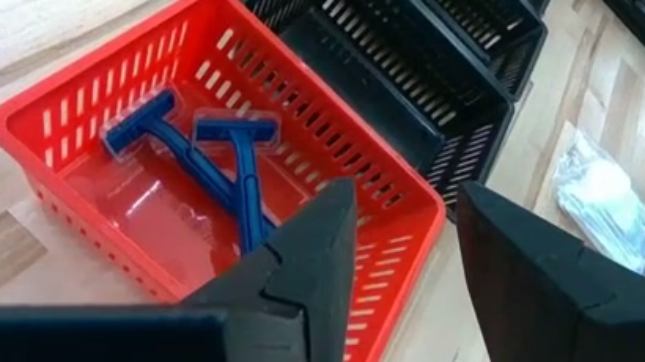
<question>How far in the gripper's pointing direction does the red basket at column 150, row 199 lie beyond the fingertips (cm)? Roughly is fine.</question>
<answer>10cm</answer>
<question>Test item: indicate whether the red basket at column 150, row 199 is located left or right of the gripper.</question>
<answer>left</answer>
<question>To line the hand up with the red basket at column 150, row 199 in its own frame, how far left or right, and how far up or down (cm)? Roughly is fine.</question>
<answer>left by 10cm, then down by 6cm</answer>
